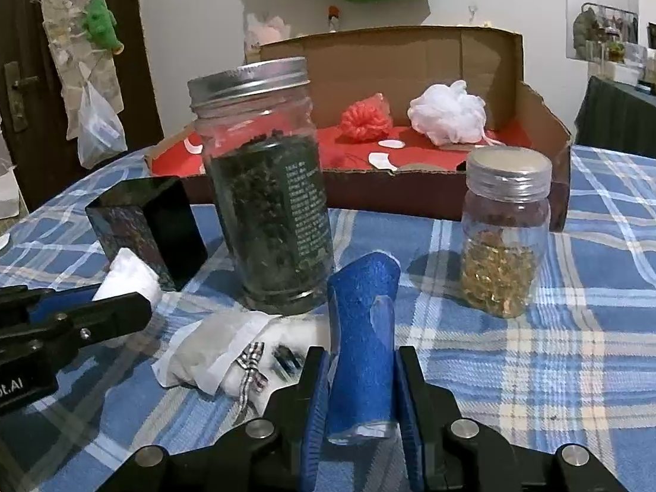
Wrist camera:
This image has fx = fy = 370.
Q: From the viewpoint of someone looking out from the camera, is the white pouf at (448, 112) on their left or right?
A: right
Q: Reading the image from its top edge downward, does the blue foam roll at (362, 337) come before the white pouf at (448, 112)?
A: no
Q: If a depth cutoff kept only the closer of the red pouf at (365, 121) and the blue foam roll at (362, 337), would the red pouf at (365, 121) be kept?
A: no
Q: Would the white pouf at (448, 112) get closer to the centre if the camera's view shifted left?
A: no
